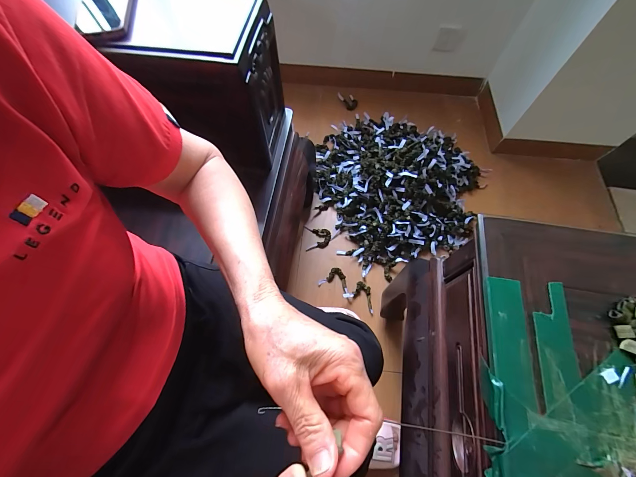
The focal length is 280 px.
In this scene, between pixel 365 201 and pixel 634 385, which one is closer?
pixel 634 385

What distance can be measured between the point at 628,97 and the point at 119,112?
51.61 inches

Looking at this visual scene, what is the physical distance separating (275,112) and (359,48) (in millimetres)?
893

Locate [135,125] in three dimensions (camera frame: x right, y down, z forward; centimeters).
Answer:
(-14.6, -9.0, 22.7)

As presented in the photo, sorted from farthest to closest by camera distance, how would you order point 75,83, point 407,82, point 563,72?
point 407,82, point 563,72, point 75,83

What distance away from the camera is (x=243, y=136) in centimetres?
56.1

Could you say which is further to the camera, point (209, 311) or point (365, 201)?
point (365, 201)

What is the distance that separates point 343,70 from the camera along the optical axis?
124.6 cm

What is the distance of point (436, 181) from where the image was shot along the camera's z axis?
0.941m

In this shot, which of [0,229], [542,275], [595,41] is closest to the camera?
[0,229]

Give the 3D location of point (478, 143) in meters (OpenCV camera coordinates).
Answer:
(0.654, -0.389, 1.154)

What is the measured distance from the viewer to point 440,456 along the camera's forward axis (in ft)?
1.332

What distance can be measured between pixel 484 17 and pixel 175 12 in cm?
109.0

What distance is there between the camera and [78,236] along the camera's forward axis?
0.631ft

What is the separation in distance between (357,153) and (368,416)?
3.267ft

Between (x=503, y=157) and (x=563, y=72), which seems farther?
(x=503, y=157)

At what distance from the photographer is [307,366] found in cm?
19.1

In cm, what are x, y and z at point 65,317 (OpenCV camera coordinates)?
(-18.1, 5.7, 20.3)

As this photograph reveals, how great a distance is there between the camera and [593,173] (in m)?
1.058

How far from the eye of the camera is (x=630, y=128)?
94.1 cm

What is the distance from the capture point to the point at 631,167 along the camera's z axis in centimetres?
126.1

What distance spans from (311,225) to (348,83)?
28.96 inches

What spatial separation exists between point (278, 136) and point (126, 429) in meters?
0.587
